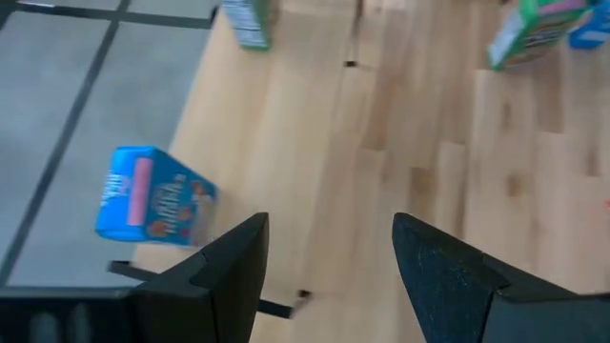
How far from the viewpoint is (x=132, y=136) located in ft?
5.092

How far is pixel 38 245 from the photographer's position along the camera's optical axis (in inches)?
56.78

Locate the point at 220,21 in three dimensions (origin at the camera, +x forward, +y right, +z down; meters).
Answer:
(0.434, -0.122, -0.216)

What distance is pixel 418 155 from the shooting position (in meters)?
0.496

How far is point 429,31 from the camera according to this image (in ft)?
1.836

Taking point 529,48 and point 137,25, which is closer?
point 529,48

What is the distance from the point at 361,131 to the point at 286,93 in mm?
178

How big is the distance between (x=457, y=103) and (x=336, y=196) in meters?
0.257

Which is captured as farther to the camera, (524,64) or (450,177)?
(524,64)

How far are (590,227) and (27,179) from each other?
214.3 centimetres

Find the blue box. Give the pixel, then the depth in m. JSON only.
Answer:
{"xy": [152, 194], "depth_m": 0.248}

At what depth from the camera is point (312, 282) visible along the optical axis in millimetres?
462

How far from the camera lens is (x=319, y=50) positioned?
403 mm

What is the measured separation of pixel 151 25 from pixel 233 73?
172.2 cm

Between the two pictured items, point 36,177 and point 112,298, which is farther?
point 36,177

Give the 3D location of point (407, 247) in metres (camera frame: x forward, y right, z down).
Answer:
(0.094, 0.031, 0.022)

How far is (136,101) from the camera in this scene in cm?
161.2

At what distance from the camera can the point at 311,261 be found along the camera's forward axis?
47.1 centimetres
